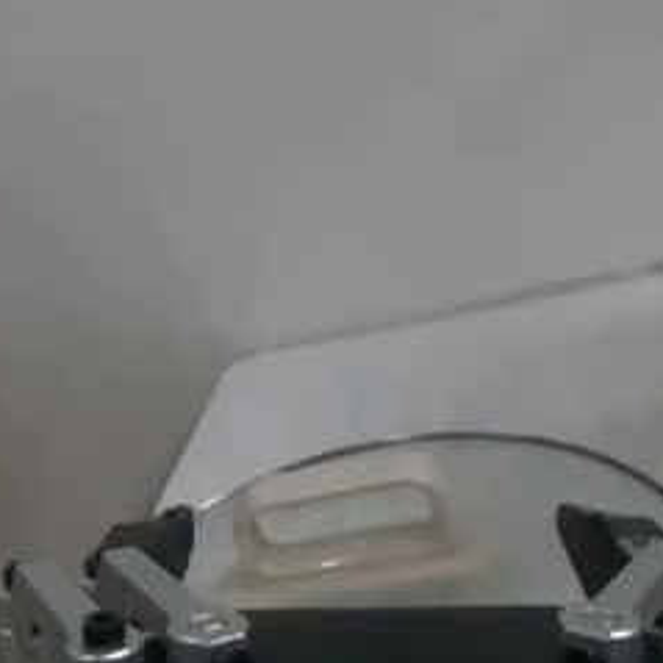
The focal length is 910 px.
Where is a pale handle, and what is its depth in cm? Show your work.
Pixel: (342, 489)
Opposite edges: (237, 529), (444, 504)
Apparent span = sqrt((444 - 237)**2 + (529 - 504)**2) = 209 px
True span ~ 8.6 cm
Distance from the camera = focal length * true span / apparent span = 910 * 8.6 / 209 = 37.4 cm
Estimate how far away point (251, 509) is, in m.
0.369
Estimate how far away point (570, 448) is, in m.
0.464
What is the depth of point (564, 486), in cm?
43.5
